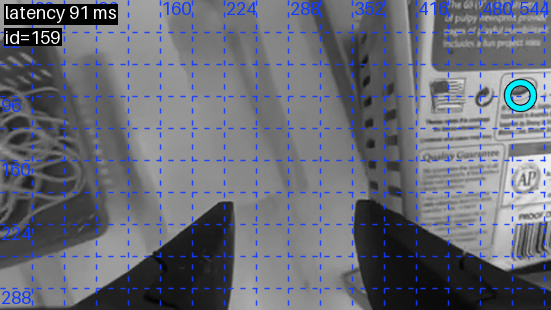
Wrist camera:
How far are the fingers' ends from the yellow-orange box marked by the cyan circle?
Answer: approximately 0.081 m
